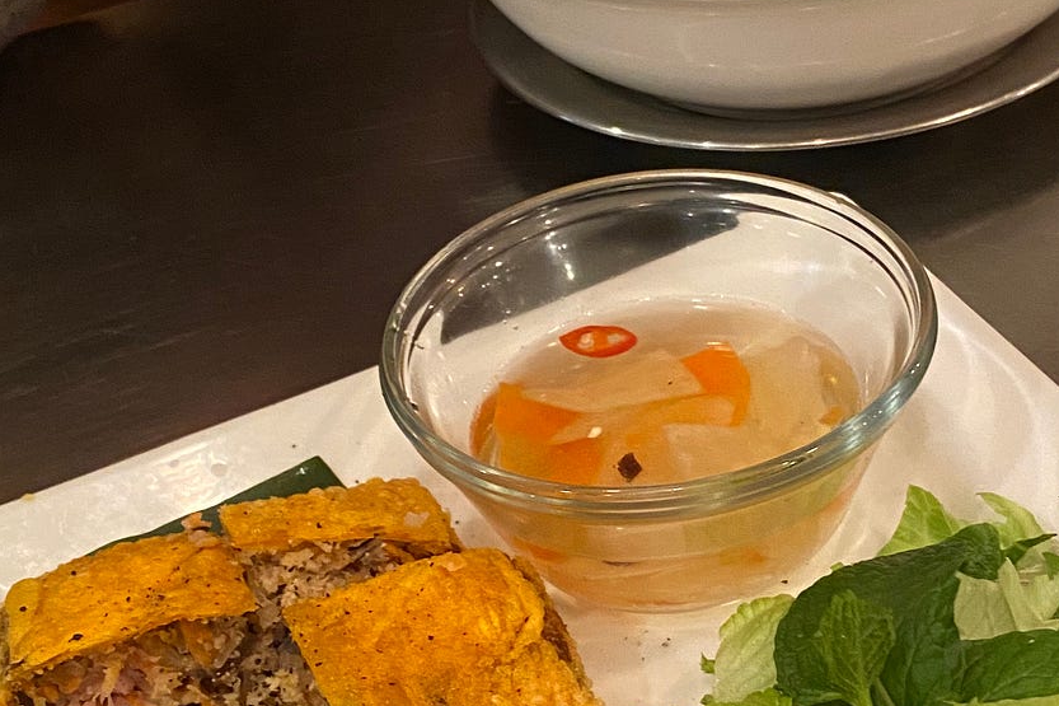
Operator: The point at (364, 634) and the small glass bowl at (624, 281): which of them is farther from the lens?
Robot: the small glass bowl at (624, 281)
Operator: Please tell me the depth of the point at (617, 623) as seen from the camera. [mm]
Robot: 462 millimeters
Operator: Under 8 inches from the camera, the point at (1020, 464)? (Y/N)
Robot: N
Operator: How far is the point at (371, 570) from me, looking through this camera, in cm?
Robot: 44.8 centimeters
